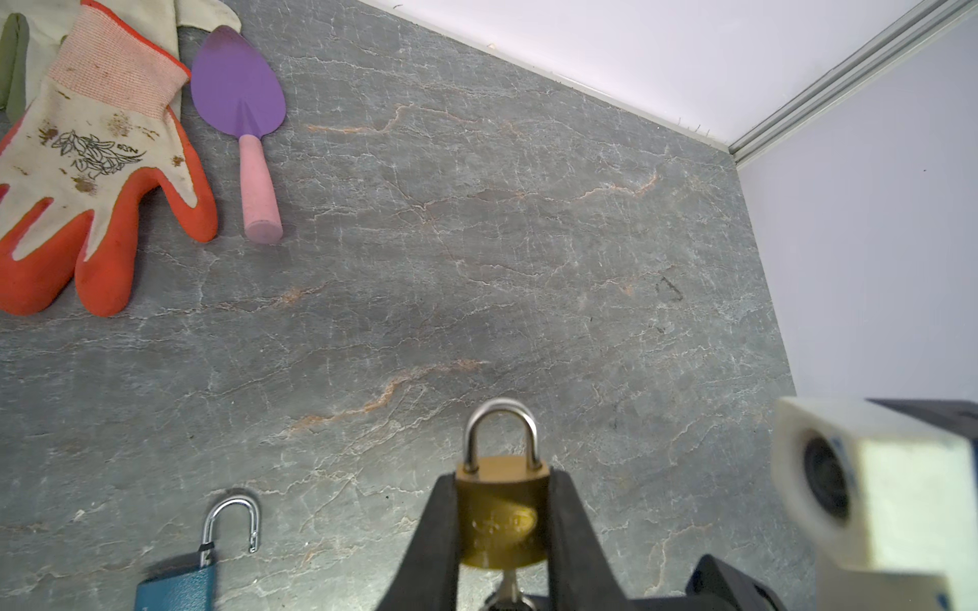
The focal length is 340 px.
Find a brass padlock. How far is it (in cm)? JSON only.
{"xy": [500, 484], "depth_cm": 8.5}
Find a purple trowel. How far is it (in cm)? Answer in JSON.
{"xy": [236, 90], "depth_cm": 32.1}
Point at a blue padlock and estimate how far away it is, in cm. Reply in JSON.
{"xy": [181, 592], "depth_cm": 21.3}
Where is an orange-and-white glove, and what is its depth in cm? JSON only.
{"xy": [97, 143], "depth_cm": 26.0}
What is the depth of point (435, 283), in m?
0.350
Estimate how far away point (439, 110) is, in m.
0.418
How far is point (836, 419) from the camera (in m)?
0.084
